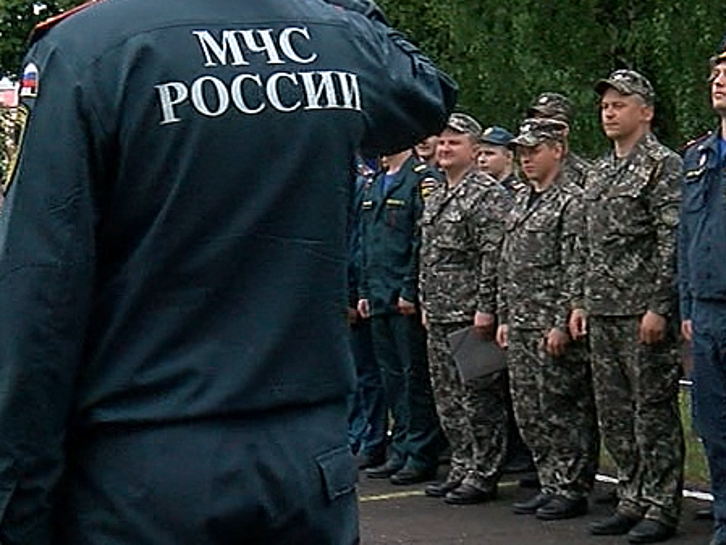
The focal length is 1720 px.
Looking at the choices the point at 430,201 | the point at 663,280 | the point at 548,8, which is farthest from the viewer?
the point at 548,8

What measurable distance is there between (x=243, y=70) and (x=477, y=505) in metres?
7.54

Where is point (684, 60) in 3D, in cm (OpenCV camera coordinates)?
(259, -172, 1416)

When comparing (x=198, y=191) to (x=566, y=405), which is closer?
(x=198, y=191)

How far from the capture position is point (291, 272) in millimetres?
2848

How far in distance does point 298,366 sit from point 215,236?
0.26m

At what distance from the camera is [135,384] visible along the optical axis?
8.99 feet

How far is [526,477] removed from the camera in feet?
34.4

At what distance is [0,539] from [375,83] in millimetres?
1014

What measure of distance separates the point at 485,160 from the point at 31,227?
8.33m

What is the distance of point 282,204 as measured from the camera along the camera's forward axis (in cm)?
282

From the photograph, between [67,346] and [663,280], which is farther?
[663,280]

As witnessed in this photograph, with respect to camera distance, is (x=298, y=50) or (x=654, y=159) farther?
(x=654, y=159)

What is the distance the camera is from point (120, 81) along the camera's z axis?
2693 mm

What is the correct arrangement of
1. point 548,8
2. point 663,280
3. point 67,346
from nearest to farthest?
point 67,346
point 663,280
point 548,8

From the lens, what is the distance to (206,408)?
273cm

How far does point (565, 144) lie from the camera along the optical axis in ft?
33.1

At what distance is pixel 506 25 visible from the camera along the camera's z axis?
596 inches

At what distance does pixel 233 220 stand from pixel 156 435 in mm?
368

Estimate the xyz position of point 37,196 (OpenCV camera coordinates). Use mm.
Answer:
(-514, -120, 2688)

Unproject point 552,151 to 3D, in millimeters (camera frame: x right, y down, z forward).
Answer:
(1058, -685, 9802)

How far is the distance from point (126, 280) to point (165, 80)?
329mm

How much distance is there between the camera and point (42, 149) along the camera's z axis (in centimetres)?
269
